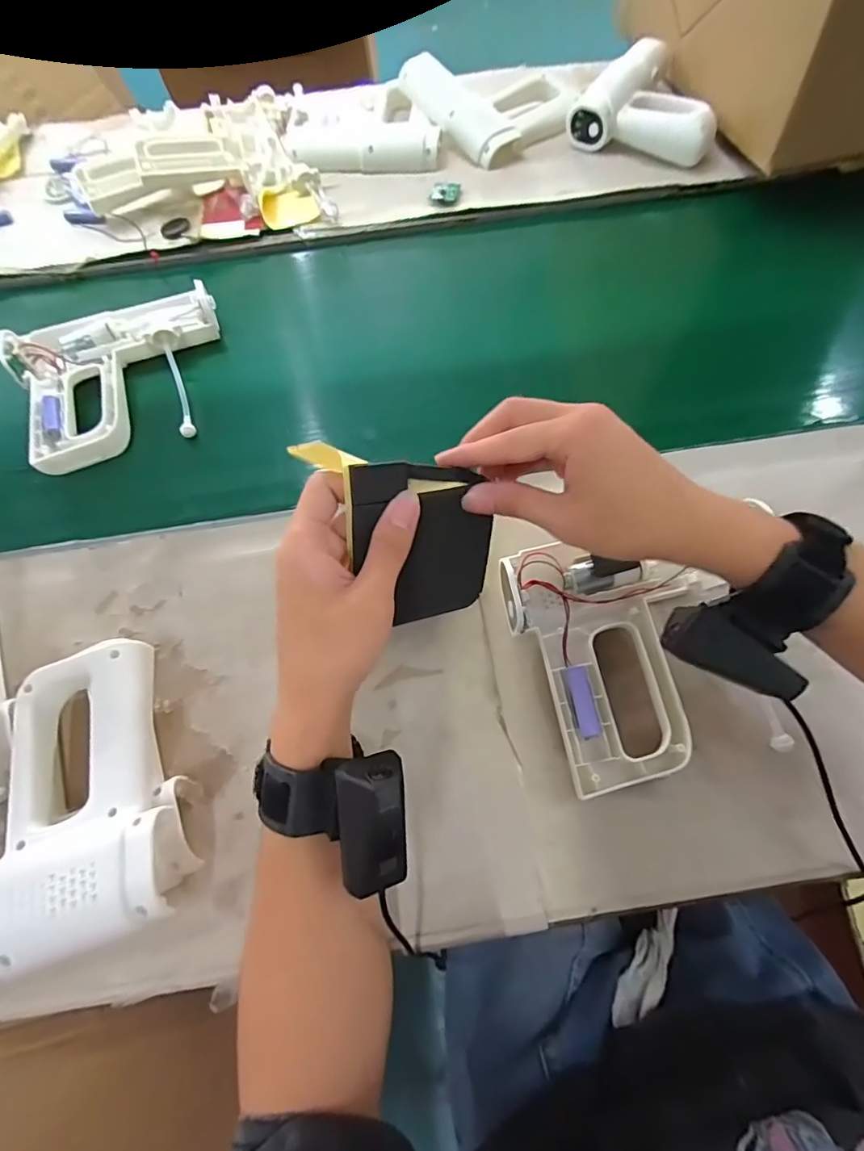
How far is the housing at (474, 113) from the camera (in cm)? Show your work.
Edges: (398, 76), (572, 105)
True size ≈ 24.8 cm
Size in pixels = √((572 - 398)² + (105 - 76)²) = 176 px
Focal length ≈ 520 px
Depth = focal length × true size / size in pixels = 520 × 24.8 / 176 = 73.3 cm
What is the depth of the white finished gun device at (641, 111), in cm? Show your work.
Edges: (566, 121), (716, 121)
True size ≈ 20.3 cm
Size in pixels = 716 - 566 = 150 px
Depth = focal length × true size / size in pixels = 520 × 20.3 / 150 = 70.4 cm
